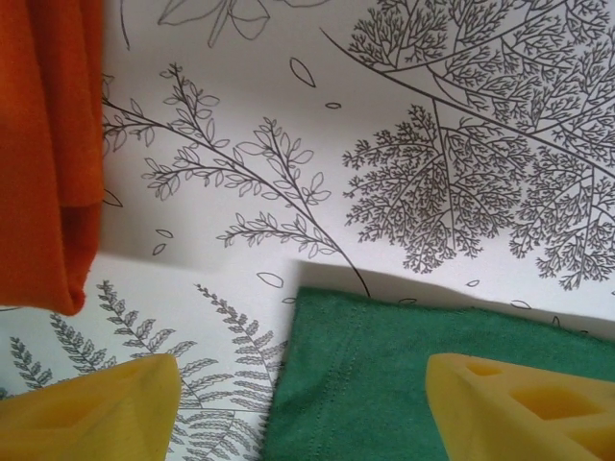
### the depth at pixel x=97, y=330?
0.119 m.

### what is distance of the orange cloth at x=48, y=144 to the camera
Somewhere near 0.082 m.

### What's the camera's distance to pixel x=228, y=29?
It's roughly 0.090 m from the lens.

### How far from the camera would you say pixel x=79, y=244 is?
Around 0.100 m.

